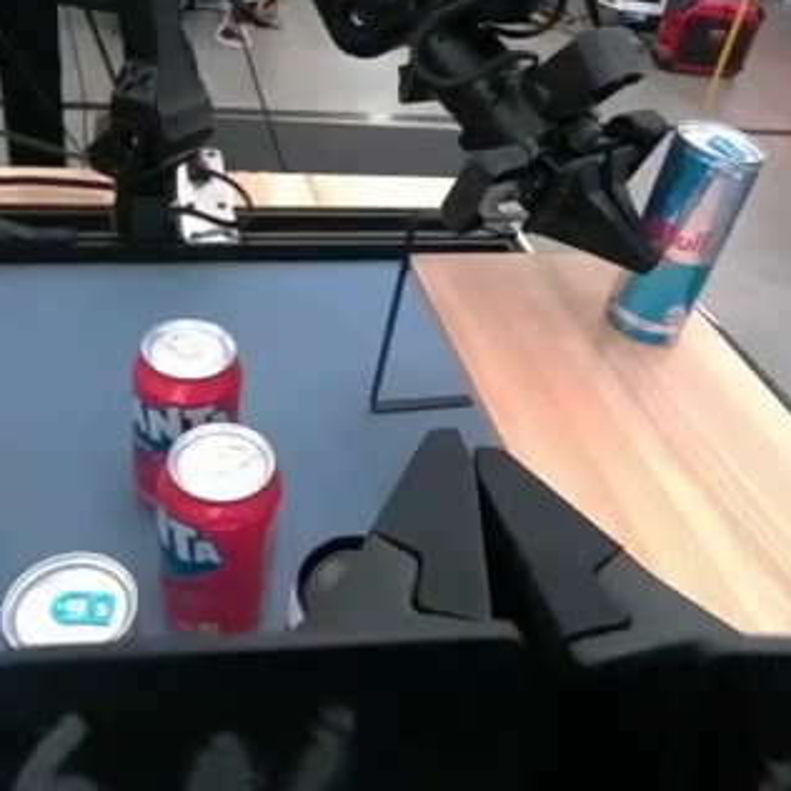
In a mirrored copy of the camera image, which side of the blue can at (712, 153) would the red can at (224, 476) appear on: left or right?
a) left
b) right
b)
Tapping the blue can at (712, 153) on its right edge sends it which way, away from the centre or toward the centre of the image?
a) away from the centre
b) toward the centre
b)
